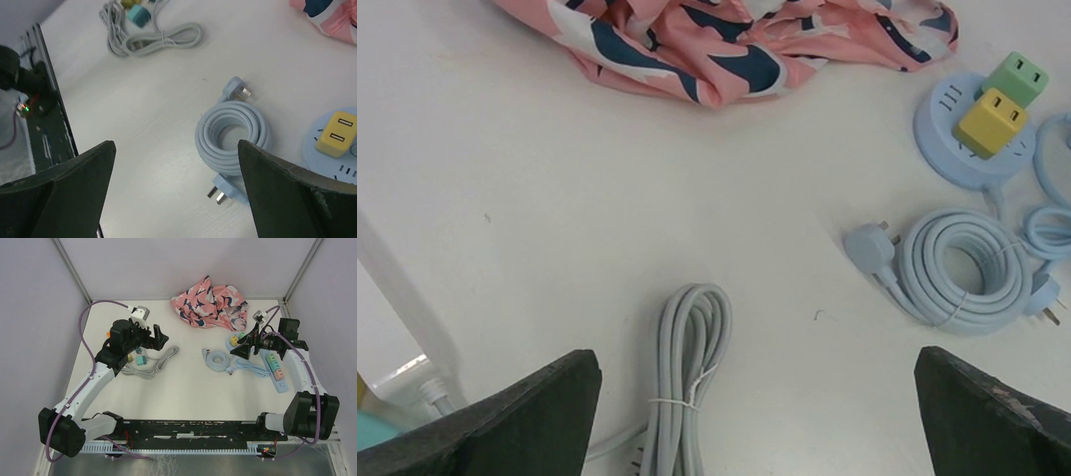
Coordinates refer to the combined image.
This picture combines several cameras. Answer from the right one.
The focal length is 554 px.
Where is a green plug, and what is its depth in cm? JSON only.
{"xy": [1018, 78], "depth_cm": 45.6}
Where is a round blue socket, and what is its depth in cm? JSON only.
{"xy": [954, 160], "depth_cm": 47.5}
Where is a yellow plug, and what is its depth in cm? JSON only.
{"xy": [992, 119], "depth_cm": 44.1}
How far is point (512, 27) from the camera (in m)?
0.43
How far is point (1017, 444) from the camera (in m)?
0.09
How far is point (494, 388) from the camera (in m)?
0.34
